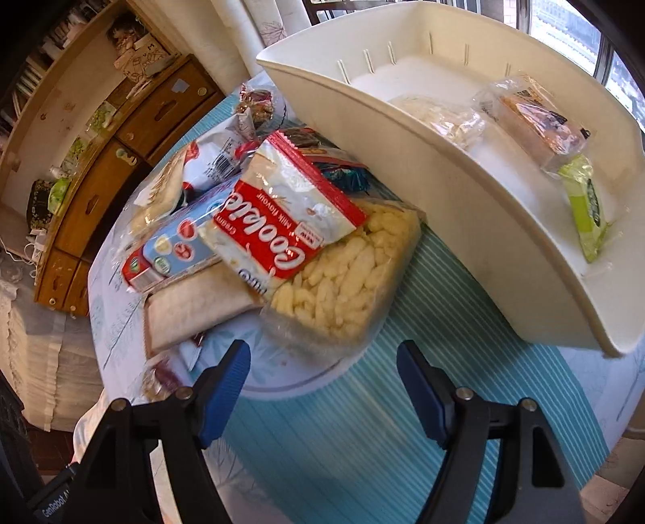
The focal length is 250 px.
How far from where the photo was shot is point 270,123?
0.734 ft

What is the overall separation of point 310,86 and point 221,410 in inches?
6.94

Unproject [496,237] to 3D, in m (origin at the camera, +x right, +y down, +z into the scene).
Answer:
(0.069, -0.016, 0.080)

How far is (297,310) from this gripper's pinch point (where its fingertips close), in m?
0.025

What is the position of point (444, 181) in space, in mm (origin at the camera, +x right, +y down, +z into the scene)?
(51, -40, 89)

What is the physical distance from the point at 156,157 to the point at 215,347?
0.792 meters

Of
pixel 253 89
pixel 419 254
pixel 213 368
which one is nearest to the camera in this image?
pixel 213 368

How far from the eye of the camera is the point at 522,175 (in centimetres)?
13.5

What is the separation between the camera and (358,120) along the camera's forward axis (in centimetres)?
11.2

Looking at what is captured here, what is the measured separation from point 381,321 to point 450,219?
0.072m

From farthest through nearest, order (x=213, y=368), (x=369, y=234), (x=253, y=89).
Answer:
(x=253, y=89)
(x=369, y=234)
(x=213, y=368)

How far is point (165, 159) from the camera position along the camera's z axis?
300 millimetres

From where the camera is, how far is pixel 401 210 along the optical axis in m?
0.128

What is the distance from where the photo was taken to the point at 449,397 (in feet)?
0.225

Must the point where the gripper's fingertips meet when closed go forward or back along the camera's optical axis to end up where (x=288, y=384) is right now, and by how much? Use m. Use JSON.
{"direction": "forward", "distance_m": 0.023}

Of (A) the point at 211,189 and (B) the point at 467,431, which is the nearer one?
(B) the point at 467,431

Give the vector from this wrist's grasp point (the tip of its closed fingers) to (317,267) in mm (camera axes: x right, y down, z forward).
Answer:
(-4, -42, 5)

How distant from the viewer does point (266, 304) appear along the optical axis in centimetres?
15.2

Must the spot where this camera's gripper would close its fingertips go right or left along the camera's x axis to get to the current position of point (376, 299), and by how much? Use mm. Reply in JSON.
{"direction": "right", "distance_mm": 25}

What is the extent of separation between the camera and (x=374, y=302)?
11.9cm

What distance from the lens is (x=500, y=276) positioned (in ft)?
0.316

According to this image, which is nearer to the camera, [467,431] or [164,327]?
[467,431]

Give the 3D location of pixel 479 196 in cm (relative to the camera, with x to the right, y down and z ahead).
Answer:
(5.7, -3.0, 7.3)

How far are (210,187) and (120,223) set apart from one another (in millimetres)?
145

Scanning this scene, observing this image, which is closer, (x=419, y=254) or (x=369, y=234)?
(x=369, y=234)

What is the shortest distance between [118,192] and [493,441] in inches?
40.65

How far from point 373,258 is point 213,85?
83.2 cm
